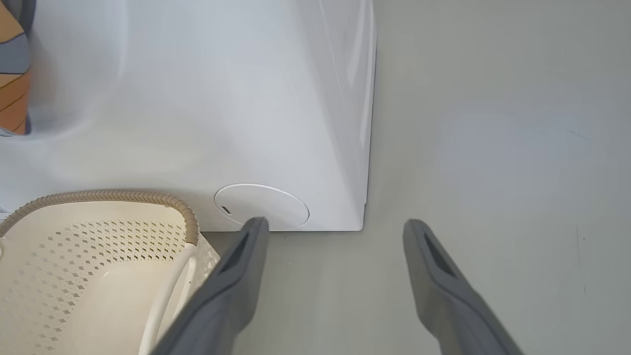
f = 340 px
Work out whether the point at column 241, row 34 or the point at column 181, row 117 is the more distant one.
the point at column 181, row 117
